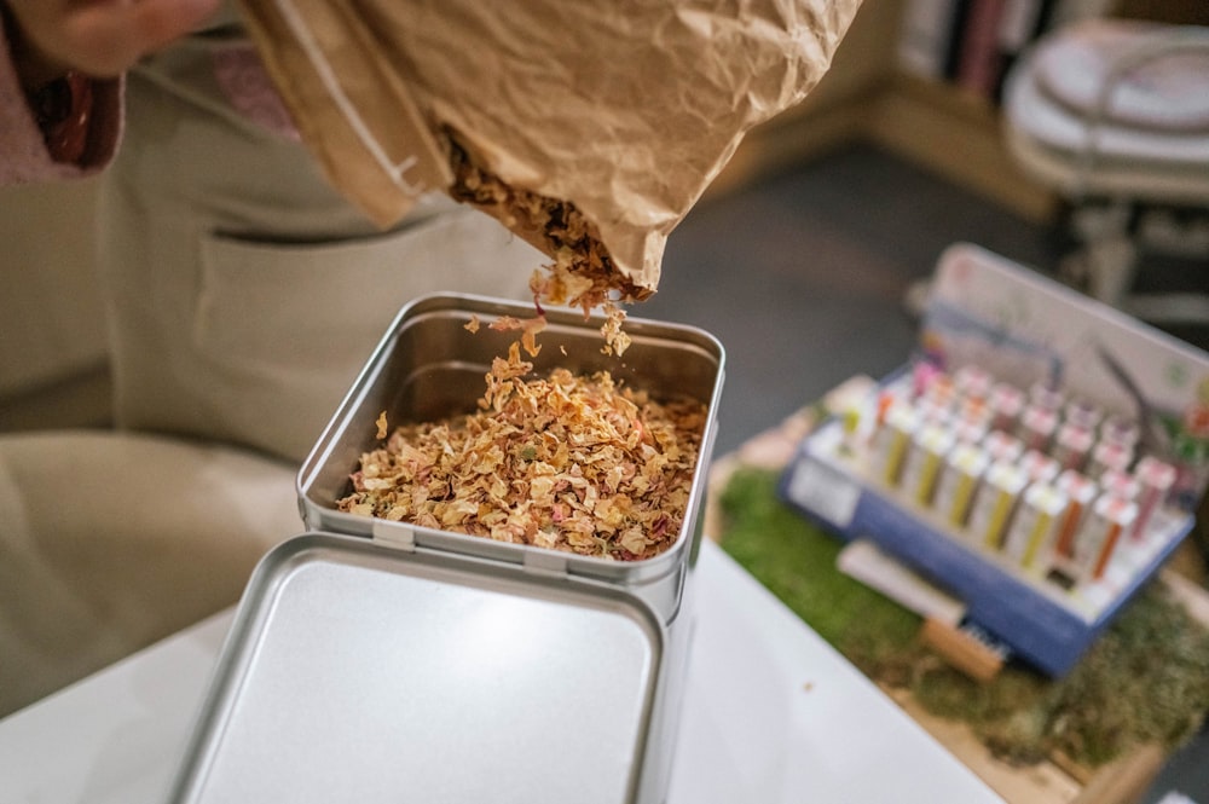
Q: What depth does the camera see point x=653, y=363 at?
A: Depth: 54.7 centimetres.
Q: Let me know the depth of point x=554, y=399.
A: Close to 52.0 centimetres.
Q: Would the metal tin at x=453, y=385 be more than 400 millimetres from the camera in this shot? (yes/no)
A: yes
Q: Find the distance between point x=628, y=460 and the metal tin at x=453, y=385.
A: It comes to 8.1 centimetres.
